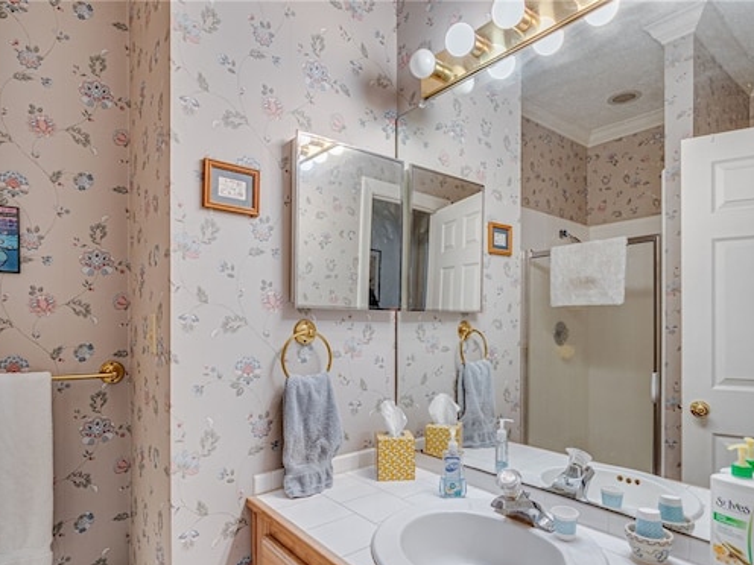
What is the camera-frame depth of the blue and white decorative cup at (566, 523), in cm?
97.5
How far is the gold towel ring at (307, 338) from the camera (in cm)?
134.5
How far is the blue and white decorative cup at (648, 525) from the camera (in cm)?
89.0
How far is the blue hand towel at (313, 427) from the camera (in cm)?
128.3
